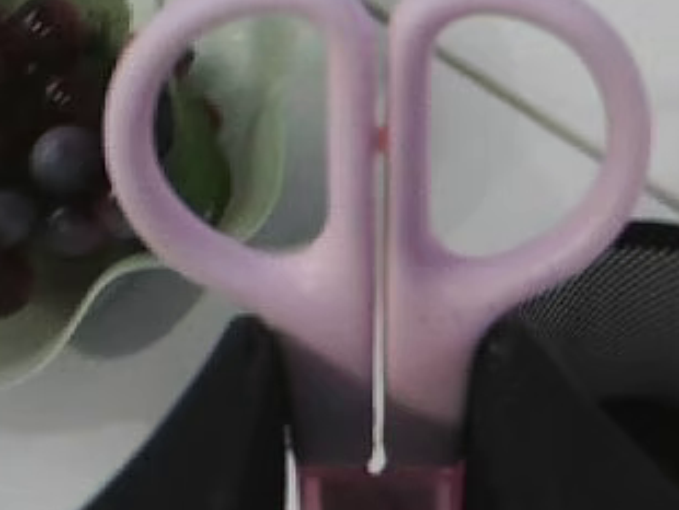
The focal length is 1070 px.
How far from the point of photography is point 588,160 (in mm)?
339

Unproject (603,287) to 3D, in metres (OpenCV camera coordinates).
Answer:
(0.055, 0.007, 0.224)

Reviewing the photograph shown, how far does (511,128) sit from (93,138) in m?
0.137

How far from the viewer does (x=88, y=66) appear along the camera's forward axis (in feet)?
0.999

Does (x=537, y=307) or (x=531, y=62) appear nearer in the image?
(x=537, y=307)

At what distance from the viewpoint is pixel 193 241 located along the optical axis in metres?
0.113

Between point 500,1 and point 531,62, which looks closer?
point 500,1

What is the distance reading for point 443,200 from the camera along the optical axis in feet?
1.135

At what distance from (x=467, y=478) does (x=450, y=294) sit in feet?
0.072

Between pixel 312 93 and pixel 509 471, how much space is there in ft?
0.958

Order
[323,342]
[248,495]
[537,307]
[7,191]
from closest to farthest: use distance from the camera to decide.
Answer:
[248,495]
[323,342]
[537,307]
[7,191]

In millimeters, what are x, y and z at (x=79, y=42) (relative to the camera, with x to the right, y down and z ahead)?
(-73, -60, 303)

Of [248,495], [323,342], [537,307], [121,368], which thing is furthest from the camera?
[121,368]

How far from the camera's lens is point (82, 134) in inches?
11.46

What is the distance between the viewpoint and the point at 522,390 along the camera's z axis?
0.325ft

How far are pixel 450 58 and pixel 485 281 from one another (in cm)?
27.0

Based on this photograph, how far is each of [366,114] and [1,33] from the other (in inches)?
8.54

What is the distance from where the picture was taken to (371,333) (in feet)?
0.375

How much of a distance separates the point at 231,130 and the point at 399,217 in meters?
0.260

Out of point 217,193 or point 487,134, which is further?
point 487,134

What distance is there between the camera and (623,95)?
0.104m

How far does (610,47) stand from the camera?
102 mm

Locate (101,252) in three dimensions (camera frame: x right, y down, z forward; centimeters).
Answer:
(-6.7, -0.1, 31.0)
